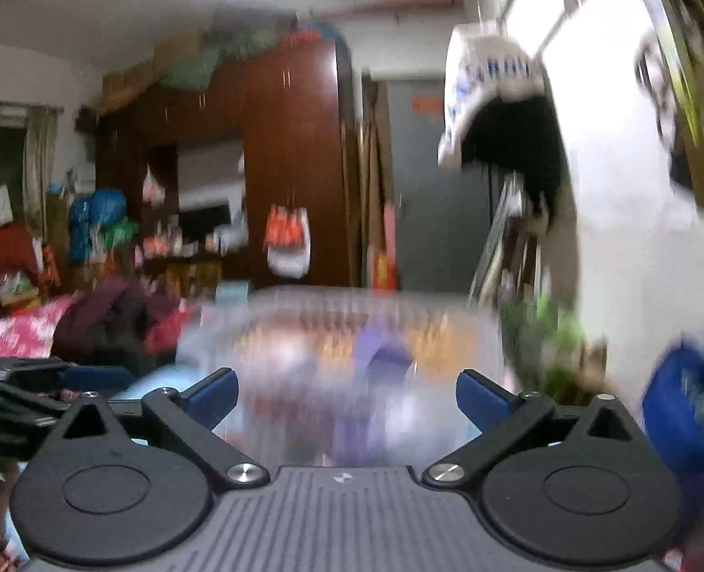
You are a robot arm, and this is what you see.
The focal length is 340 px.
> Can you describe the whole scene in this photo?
A dark gripper with blue pads on its fingers is in the foreground, in front of a blurry, clear plastic container. Behind it is a cluttered room with tall reddish-brown wooden furniture, a grey door and bags and clothes hanging up. A white wall runs along the right side.
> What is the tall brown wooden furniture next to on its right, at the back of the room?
It is next to a grey door.
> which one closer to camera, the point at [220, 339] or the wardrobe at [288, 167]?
the point at [220, 339]
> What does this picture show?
It shows a gripper's view of a translucent container in a cluttered, lived-in room.
